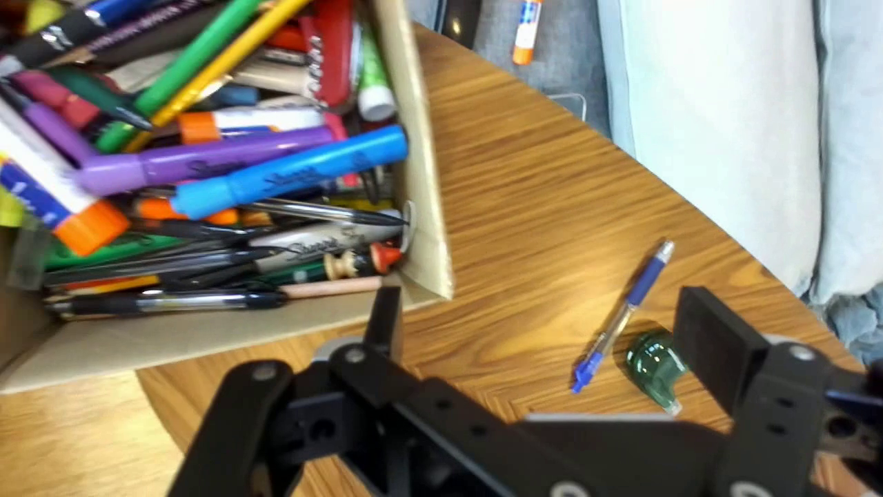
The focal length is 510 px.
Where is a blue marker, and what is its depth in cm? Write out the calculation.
Location: (297, 169)
Edges: (171, 207), (406, 141)
Apparent size = sqrt((406 - 171)^2 + (207 - 141)^2) = 244 px
True size ≈ 12.2 cm
Distance from the camera = focal length * true size / apparent size = 510 * 12.2 / 244 = 25.5 cm
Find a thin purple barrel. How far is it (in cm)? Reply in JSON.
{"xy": [59, 130], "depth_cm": 24.0}
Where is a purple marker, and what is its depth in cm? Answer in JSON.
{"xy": [200, 158], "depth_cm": 25.0}
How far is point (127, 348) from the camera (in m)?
0.248
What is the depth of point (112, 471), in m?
0.356
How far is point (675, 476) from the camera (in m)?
0.082
